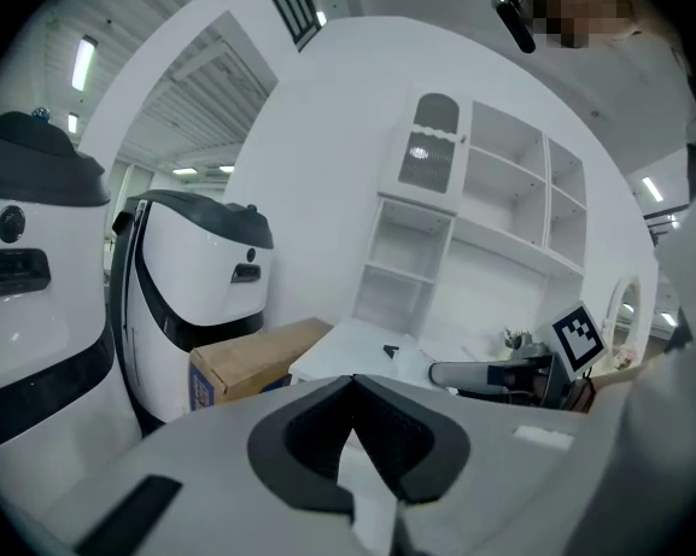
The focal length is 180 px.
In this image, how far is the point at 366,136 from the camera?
2.978 ft

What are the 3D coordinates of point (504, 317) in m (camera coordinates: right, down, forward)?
(0.800, 0.202, 0.740)

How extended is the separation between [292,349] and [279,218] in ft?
2.591

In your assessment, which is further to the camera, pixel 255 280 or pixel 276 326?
pixel 276 326

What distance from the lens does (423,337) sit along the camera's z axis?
831 mm

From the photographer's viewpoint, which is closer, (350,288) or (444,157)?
(444,157)

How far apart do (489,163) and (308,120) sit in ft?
3.710

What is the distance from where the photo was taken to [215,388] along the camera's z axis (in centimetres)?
31.0

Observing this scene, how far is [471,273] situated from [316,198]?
0.908m

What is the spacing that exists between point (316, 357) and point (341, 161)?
101.5cm

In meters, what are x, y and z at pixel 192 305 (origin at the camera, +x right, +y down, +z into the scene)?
(-0.475, 0.083, 0.458)

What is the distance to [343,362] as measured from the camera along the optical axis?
0.405 metres

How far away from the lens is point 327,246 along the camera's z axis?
0.955m

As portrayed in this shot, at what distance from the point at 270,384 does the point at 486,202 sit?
3.921 ft

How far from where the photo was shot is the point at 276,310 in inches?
40.35

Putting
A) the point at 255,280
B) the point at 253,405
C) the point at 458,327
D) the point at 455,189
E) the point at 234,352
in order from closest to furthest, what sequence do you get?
the point at 253,405 → the point at 234,352 → the point at 455,189 → the point at 255,280 → the point at 458,327

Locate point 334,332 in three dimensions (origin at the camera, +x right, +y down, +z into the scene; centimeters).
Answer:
(-4.4, 17.9, 58.2)

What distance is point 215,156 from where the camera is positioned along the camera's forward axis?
2.916m

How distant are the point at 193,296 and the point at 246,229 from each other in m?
0.288

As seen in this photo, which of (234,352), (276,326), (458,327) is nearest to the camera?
(234,352)

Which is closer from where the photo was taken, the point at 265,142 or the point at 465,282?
the point at 465,282

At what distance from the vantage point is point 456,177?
0.568m

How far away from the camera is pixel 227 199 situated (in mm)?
1147
